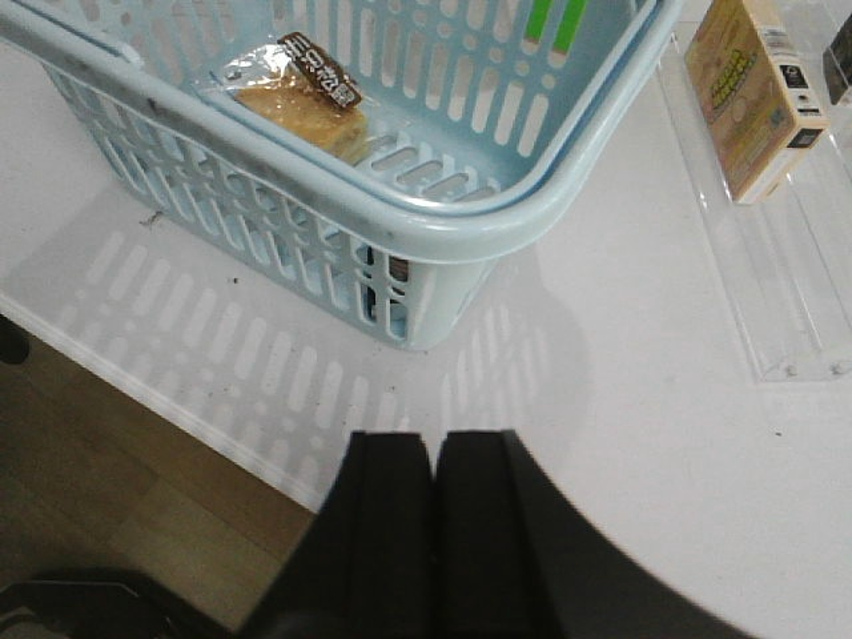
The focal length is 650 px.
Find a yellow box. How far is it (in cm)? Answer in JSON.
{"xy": [758, 89], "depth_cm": 45.6}
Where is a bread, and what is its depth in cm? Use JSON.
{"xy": [302, 100], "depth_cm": 43.0}
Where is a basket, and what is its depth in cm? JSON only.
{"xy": [439, 220], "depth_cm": 23.7}
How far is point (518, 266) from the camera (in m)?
0.45
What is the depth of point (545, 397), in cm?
40.9
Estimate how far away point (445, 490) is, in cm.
9.8
